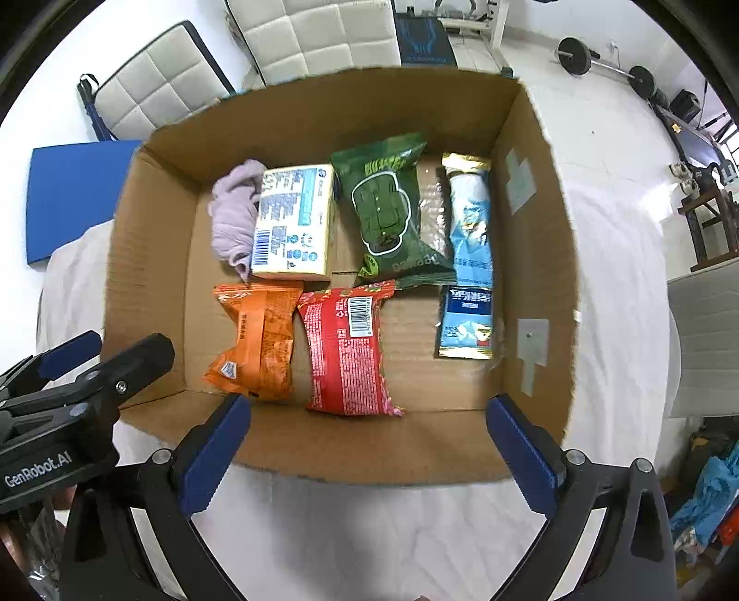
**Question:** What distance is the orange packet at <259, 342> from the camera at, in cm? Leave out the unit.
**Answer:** 19.5

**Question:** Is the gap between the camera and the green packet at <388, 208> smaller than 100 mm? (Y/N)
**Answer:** N

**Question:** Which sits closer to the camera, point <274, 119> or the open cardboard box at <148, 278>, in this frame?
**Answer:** point <274, 119>

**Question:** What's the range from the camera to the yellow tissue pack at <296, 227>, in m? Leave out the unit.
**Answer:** 0.190

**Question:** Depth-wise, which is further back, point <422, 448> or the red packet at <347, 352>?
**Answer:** red packet at <347, 352>

